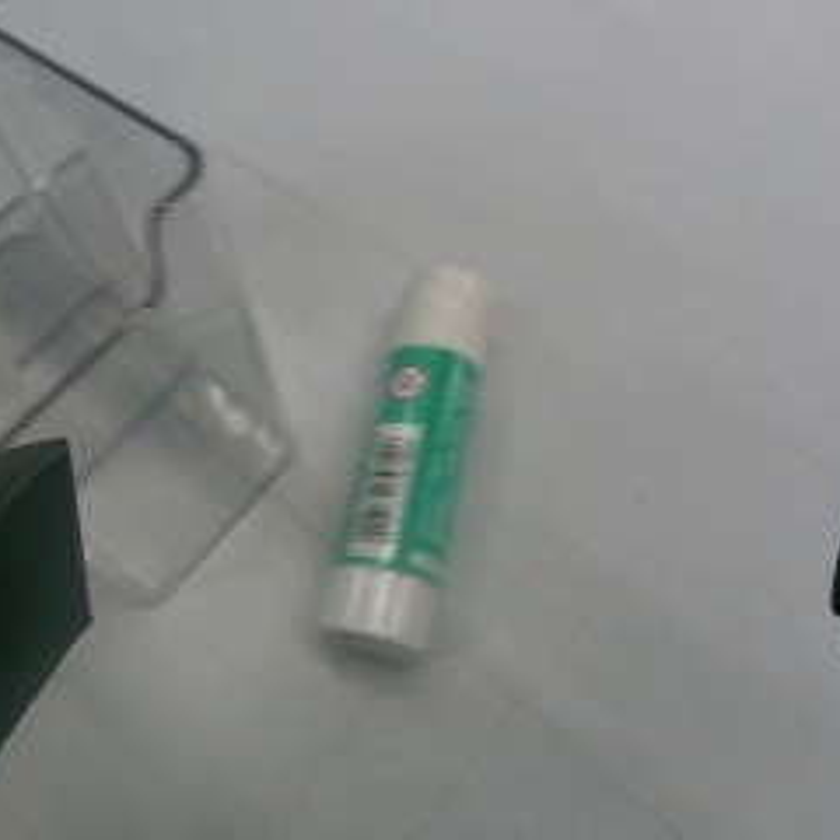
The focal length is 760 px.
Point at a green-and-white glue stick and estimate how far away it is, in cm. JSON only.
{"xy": [386, 579], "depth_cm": 16.3}
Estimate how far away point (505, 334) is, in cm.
21.8
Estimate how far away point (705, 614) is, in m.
0.18
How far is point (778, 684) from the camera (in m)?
0.17
